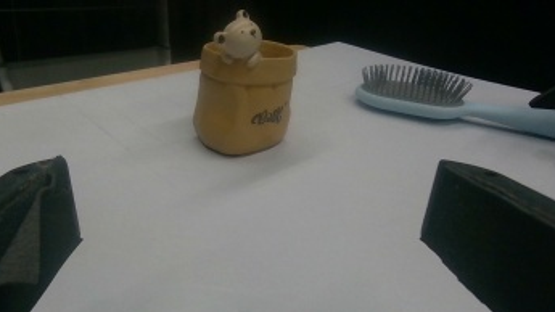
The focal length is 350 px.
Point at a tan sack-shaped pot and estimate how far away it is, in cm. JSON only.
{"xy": [242, 116], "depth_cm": 27.0}
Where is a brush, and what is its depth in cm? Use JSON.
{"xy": [419, 92], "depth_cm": 38.8}
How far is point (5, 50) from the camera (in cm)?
141.8
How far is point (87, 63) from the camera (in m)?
1.631
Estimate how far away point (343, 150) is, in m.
0.314
